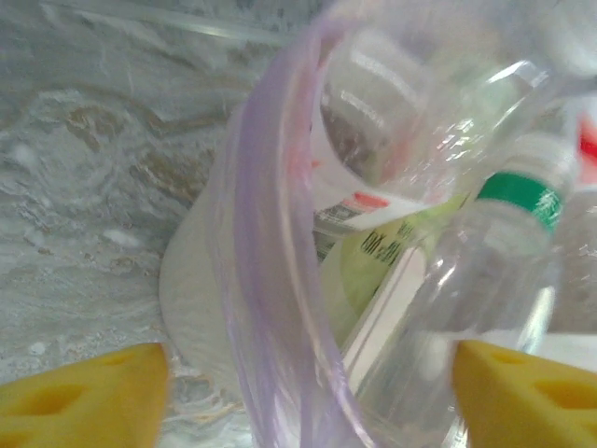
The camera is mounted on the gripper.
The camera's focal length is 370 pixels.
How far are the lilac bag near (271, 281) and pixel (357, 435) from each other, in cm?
approx. 5 cm
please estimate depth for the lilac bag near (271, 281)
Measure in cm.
approx. 11 cm
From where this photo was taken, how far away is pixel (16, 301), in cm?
approx. 30 cm
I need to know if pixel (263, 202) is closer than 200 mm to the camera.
yep
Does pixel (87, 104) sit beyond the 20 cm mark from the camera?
yep
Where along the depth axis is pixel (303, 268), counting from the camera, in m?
approx. 0.10 m
